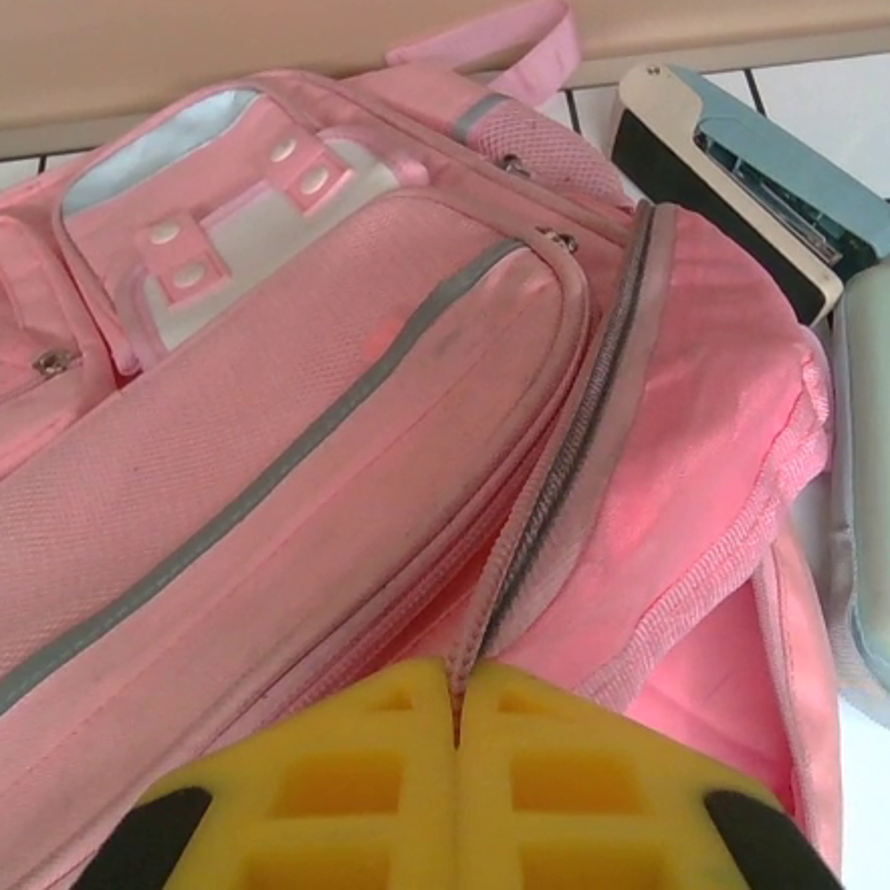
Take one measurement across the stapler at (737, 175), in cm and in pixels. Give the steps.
Real span ≈ 14.3 cm
Opposite edges: (623, 82), (856, 271)
Span in pixels = √((856 − 623)² + (271 − 82)²) = 300 px
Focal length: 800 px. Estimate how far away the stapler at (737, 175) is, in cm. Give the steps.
Distance = focal length × real span / span in pixels = 800 × 14.3 / 300 = 38.1 cm
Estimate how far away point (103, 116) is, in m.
0.47
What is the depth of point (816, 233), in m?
0.36
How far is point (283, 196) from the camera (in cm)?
32.7
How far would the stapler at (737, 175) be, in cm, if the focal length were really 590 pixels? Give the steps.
Distance = focal length × real span / span in pixels = 590 × 14.3 / 300 = 28.1 cm
